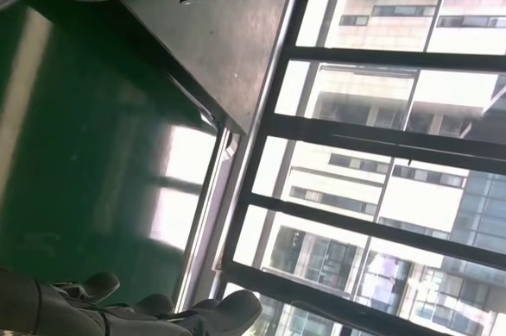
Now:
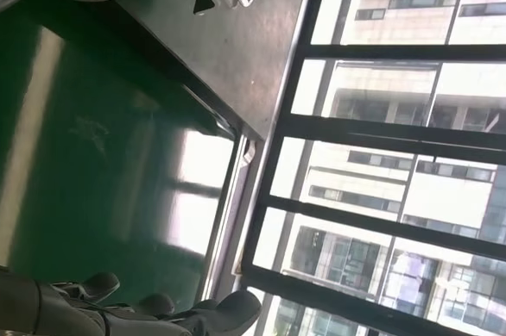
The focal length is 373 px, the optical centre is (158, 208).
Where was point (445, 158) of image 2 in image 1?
[420, 163]
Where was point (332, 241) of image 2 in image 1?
[311, 242]
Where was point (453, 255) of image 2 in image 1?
[425, 257]
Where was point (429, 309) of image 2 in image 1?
[401, 309]
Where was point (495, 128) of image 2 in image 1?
[468, 135]
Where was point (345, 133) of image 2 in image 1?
[327, 135]
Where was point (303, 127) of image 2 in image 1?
[286, 127]
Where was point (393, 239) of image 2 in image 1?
[368, 240]
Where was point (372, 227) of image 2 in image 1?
[350, 227]
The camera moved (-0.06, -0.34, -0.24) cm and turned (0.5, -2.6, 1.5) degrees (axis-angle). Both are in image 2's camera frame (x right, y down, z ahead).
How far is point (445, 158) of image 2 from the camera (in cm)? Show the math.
In image 1: (420, 163)
Lens distortion: small
Corrected for the turn = (420, 163) rotated by (-0.5, 2.6, -1.5) degrees = (445, 158)
Parallax in x = 445 − 445 = 0 px, too small to triangulate
Depth by eye ≈ 197.2 cm
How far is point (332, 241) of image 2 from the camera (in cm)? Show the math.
In image 1: (311, 242)
Lens distortion: small
Corrected for the turn = (311, 242) rotated by (-0.5, 2.6, -1.5) degrees = (332, 242)
Parallax in y = 242 − 241 = 1 px, too small to triangulate
Depth by eye ≈ 215.2 cm
